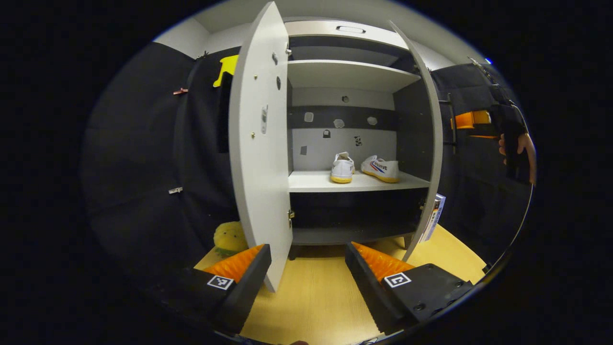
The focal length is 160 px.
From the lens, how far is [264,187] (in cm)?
22.5

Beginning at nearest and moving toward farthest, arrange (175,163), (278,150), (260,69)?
(260,69)
(278,150)
(175,163)

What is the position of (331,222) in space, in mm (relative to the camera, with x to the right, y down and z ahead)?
(93, 205, 541)

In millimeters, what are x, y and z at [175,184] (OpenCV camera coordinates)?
(-780, 71, 664)

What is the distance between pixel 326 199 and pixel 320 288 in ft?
1.443

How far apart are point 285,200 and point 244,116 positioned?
26.6cm

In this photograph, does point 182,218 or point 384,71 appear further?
point 182,218

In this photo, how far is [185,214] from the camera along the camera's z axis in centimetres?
70.6

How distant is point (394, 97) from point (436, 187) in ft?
1.655

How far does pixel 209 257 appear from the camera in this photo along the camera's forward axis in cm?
41.5

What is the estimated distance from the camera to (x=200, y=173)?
743 mm

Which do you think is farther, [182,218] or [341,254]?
[182,218]

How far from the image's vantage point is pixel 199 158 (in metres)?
0.728

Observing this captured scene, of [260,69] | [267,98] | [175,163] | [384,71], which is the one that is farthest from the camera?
[175,163]

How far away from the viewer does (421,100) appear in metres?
0.355

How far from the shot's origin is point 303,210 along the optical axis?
2.124 ft

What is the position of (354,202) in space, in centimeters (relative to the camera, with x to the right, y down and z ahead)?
(22.8, 15.0, 68.4)

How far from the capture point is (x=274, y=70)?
23.2 centimetres

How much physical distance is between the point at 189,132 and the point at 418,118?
3.732 feet

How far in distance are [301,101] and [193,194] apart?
86.0 centimetres

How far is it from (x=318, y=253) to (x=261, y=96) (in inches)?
22.74

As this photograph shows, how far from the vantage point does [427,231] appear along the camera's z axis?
45.3cm

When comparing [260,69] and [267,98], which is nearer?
[260,69]
